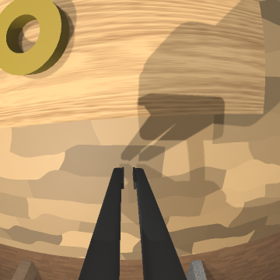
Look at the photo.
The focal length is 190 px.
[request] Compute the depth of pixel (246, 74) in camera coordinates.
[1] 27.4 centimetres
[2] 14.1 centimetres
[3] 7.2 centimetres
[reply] [2]
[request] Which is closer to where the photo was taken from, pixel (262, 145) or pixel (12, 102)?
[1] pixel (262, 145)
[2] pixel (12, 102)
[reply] [2]
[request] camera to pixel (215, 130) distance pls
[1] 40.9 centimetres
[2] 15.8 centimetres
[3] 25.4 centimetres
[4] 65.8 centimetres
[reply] [2]
